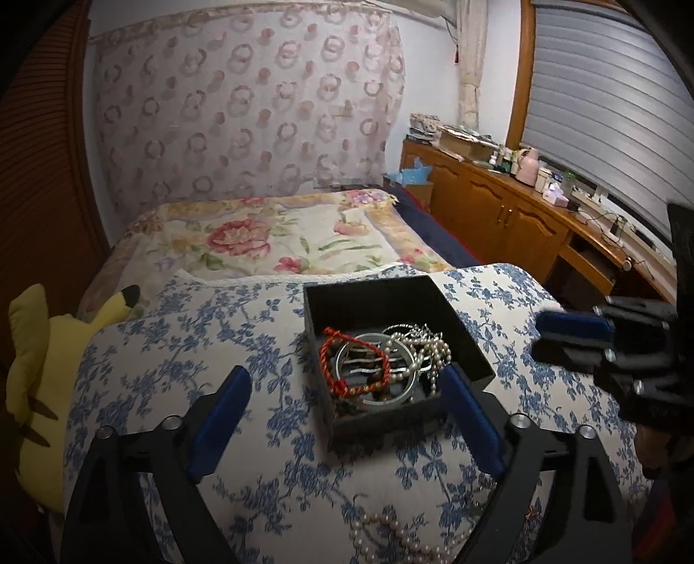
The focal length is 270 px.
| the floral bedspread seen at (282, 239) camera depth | 964 mm |
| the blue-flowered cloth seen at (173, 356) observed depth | 226 mm |
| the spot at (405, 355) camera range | 222 mm |
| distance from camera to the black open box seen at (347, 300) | 252 mm |
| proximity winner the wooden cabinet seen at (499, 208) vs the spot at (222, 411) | The spot at (222, 411) |
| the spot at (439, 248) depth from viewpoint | 1007 mm |
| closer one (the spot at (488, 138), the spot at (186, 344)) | The spot at (186, 344) |
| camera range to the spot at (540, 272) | 1128 mm |
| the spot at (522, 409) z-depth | 211 mm |
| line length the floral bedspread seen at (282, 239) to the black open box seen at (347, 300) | 781 mm |
